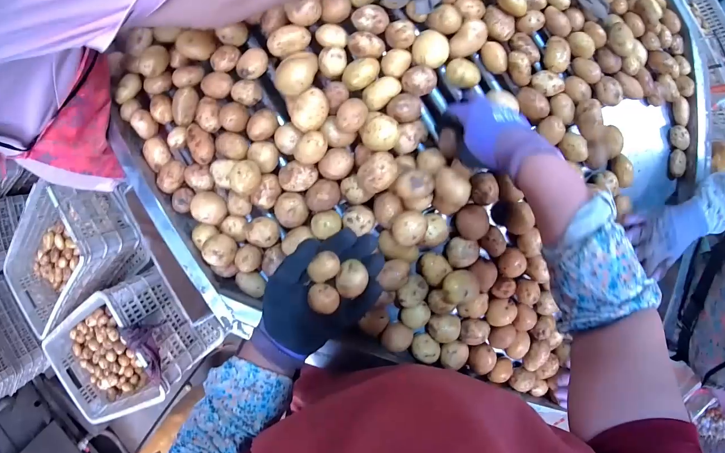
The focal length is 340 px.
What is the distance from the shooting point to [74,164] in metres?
0.37

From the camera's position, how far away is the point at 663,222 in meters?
0.38

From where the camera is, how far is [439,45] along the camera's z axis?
38.6 cm

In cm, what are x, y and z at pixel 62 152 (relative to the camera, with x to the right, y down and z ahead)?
(-40.5, -12.0, 32.8)

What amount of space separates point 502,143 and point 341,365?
0.35 meters

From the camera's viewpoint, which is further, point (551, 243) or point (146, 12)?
point (551, 243)

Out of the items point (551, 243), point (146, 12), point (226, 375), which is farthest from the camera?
point (226, 375)

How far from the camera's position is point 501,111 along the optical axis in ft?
1.10

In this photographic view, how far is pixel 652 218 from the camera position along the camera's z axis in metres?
0.39

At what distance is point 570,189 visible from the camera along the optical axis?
25.7 cm

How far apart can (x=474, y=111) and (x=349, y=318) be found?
26.7cm

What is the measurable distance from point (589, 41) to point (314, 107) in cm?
40.9

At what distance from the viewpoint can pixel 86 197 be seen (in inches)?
32.08

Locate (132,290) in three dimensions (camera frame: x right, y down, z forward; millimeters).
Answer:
(-658, 168, 810)

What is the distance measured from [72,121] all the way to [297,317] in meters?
0.39

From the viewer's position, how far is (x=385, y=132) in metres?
0.37

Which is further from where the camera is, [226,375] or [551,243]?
[226,375]

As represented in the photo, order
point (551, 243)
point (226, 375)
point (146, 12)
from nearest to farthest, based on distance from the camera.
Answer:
1. point (146, 12)
2. point (551, 243)
3. point (226, 375)

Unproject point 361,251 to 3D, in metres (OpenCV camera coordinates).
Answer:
(-0.001, 0.024, 0.338)

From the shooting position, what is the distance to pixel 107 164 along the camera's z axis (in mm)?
440

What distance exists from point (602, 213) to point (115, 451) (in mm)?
2536

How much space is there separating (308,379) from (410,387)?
0.24 metres
